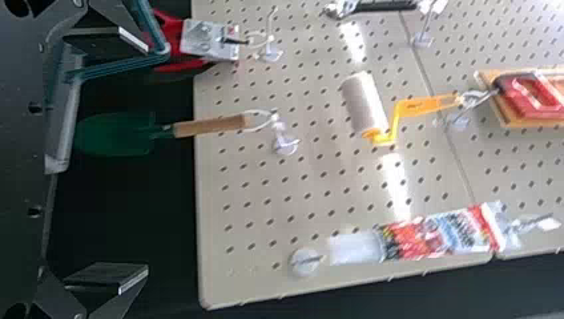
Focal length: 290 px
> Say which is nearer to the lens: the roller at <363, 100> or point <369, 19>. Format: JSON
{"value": "roller at <363, 100>"}
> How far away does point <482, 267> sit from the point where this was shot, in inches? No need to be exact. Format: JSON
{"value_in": 17}
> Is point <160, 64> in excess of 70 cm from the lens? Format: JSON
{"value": false}
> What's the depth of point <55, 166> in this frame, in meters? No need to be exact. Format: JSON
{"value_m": 0.30}
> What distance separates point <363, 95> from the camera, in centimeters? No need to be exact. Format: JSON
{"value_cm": 36}
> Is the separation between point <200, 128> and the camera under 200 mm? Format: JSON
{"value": false}
